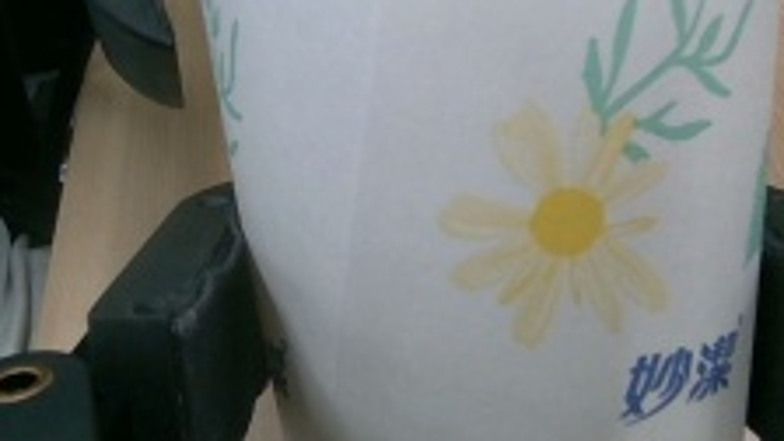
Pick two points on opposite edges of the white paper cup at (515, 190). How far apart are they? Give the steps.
Physical span ≈ 5.1 cm
Opposite edges: (239, 190), (761, 190)
Span in pixels = 761 - 239 = 522 px
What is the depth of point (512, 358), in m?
0.07
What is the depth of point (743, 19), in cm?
6.6
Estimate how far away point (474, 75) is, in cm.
6.3
